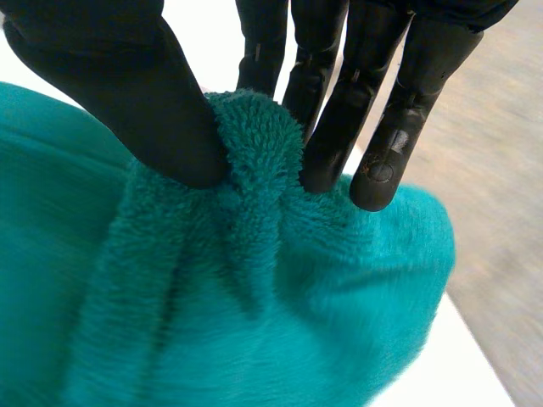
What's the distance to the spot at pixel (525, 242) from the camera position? Roughly 51.2 centimeters.
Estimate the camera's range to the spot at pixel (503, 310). Roughly 52.1 centimeters.
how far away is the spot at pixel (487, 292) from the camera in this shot Roughly 53.9 centimeters.
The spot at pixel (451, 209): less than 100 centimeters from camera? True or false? True.
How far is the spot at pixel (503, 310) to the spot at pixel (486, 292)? Roughly 3.3 centimeters.
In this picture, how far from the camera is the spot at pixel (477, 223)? Roughly 55.9 centimeters.
